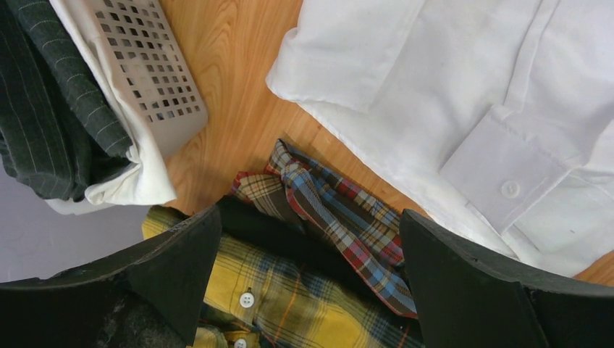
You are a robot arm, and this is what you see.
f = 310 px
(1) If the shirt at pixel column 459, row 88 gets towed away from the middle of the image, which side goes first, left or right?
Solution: right
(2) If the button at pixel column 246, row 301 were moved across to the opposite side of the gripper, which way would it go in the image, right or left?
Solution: right
